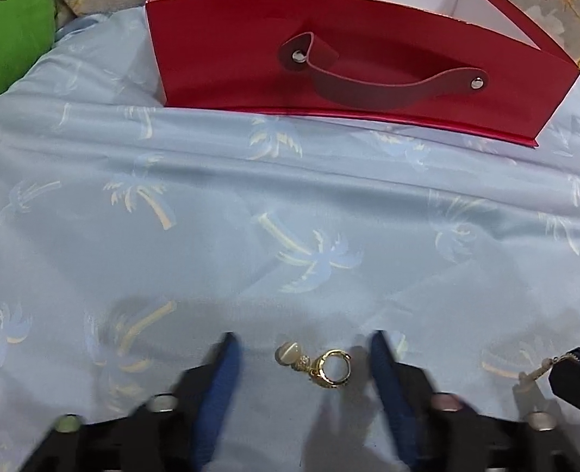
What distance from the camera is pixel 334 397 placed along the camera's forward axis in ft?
0.377

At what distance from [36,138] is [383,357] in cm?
28.0

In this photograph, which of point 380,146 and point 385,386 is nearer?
point 385,386

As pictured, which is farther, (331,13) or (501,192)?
(501,192)

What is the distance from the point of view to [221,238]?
157 millimetres

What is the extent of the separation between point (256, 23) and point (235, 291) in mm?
154

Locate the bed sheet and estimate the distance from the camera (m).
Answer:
(302, 236), 0.161 m

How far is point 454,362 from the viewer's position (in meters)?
0.124

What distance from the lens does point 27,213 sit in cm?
15.9

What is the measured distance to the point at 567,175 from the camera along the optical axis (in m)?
0.222

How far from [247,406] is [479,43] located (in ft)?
0.807

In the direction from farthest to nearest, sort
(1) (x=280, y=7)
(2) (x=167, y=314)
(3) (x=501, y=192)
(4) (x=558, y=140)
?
(4) (x=558, y=140)
(3) (x=501, y=192)
(1) (x=280, y=7)
(2) (x=167, y=314)

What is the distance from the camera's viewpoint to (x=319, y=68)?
6.60 inches

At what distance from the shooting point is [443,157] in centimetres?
20.3

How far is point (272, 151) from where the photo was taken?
0.643 ft

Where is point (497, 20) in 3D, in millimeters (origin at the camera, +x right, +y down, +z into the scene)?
(226, -244, 262)

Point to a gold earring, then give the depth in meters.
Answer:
[321,365], 0.122 meters

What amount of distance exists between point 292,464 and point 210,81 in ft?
0.731

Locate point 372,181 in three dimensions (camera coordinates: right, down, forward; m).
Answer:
(0.044, -0.030, 0.176)
